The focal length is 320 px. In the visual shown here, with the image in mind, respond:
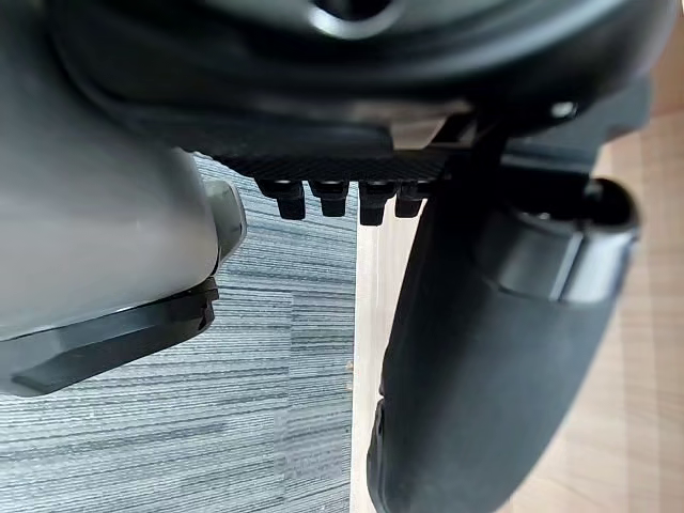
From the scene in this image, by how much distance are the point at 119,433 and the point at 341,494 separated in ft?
1.13

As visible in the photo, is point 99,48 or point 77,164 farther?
point 77,164

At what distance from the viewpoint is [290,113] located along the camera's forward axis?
1.96 inches

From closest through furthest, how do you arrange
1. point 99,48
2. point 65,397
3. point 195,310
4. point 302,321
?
1. point 99,48
2. point 195,310
3. point 65,397
4. point 302,321

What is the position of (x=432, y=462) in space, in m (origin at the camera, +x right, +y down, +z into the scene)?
(0.015, 0.037, 0.061)

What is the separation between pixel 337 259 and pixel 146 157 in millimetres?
483

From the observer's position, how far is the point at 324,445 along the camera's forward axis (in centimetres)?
51.8

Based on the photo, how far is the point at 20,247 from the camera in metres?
0.06

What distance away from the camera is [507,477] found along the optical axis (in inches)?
2.41

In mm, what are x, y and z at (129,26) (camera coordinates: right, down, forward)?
(-28, -31, 39)

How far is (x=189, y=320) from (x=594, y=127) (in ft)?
0.44

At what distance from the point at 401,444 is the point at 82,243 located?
3.25 inches

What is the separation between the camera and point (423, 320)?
2.20 inches

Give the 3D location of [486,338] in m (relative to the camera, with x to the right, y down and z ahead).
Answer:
(0.020, 0.010, 0.049)

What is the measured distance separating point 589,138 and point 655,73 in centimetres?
41.7

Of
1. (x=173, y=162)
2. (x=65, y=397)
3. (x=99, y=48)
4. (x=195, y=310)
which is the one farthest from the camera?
(x=65, y=397)

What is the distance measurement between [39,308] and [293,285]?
43.4 cm

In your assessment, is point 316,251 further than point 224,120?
Yes

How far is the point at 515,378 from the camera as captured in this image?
0.05 meters

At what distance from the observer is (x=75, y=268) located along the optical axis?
0.07 m

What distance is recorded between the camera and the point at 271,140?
57 mm

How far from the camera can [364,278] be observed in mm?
564

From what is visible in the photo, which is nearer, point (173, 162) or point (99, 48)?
point (99, 48)
